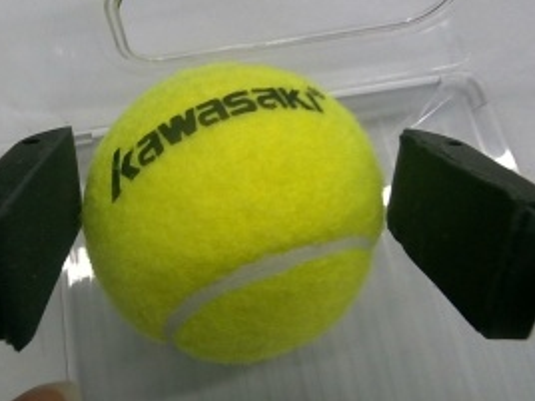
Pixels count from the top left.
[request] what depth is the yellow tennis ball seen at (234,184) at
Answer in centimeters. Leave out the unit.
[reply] 6.5
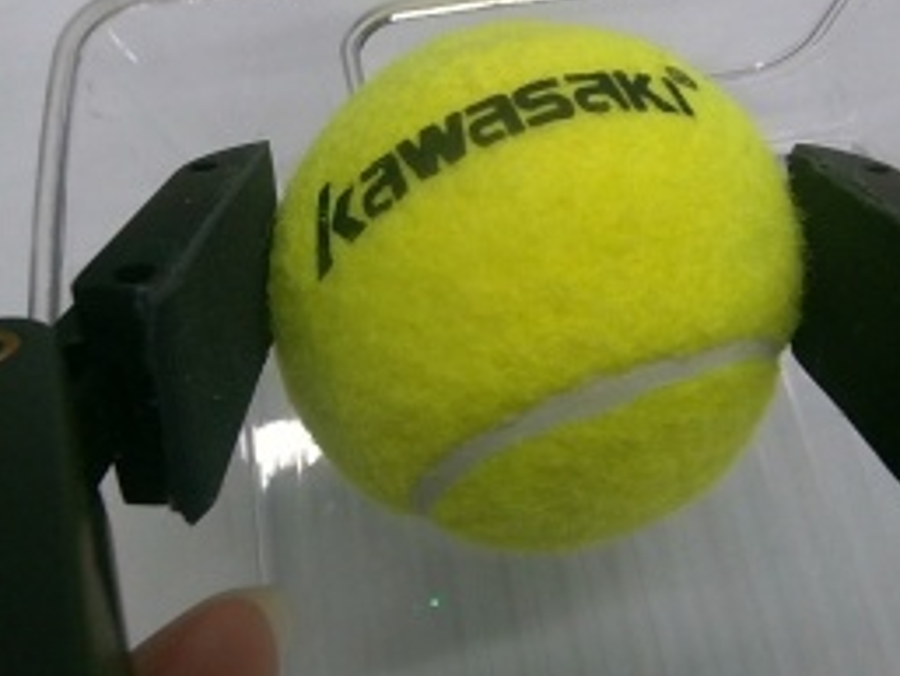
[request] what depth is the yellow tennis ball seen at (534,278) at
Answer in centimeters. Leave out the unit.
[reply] 6.4
